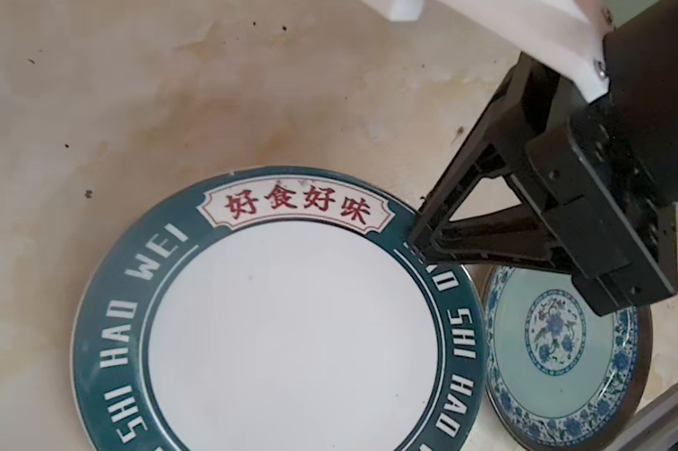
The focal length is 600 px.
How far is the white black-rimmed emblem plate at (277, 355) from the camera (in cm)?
27.4
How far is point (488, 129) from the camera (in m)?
0.207
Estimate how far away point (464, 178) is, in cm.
22.7
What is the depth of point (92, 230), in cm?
27.3
